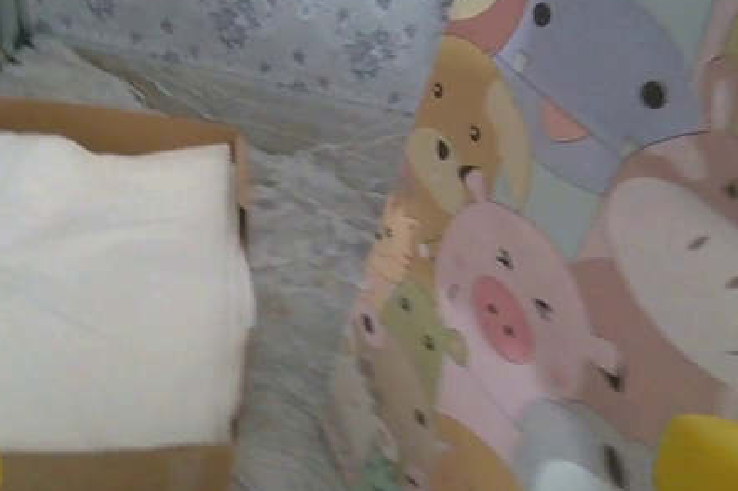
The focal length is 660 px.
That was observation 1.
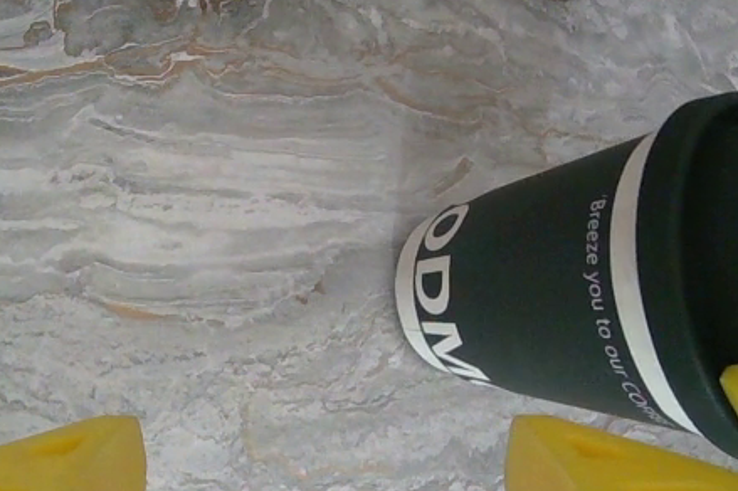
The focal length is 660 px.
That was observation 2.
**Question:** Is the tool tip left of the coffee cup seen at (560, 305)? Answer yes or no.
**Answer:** Yes

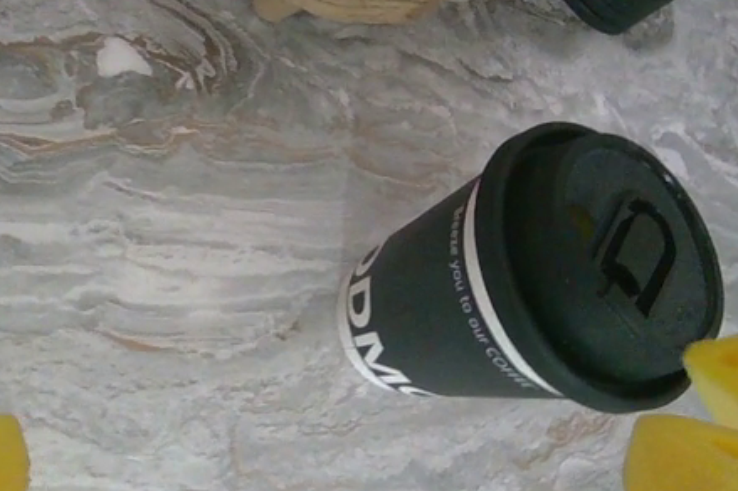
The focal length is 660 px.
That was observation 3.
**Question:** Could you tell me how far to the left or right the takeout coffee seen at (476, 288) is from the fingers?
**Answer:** Right by 1.7in

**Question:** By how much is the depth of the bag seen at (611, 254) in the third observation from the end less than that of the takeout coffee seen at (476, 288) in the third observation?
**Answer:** 1.6in

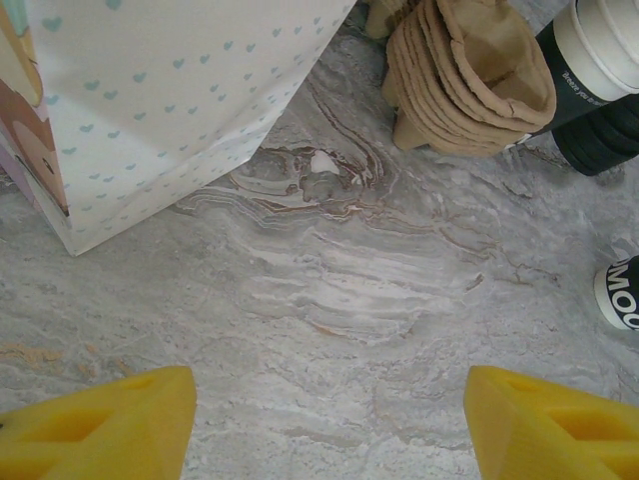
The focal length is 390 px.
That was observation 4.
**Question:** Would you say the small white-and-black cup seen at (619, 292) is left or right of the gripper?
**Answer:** Right

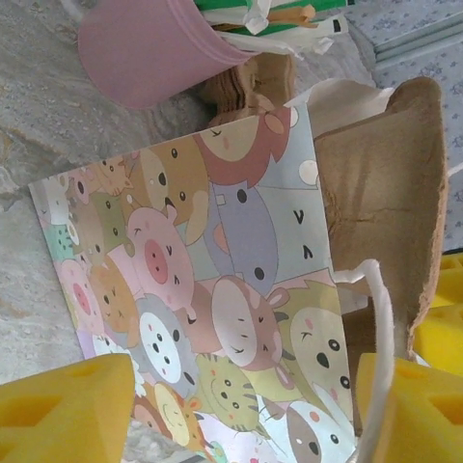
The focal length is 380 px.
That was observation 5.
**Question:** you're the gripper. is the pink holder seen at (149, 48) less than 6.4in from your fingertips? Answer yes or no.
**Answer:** No

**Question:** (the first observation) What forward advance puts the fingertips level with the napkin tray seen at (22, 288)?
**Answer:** Approximately 7.4in

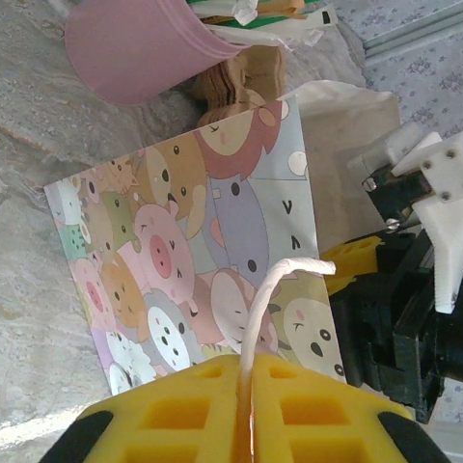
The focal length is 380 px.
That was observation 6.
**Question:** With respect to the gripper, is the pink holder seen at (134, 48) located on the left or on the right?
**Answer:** Left

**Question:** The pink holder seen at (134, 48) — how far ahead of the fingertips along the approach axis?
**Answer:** Approximately 10.6in

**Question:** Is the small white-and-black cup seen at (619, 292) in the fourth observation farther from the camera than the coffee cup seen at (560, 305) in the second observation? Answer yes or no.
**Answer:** Yes

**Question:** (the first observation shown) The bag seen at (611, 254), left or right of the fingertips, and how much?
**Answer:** Right by 2.5in

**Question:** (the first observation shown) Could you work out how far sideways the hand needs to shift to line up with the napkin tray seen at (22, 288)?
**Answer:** Left by 5.5in

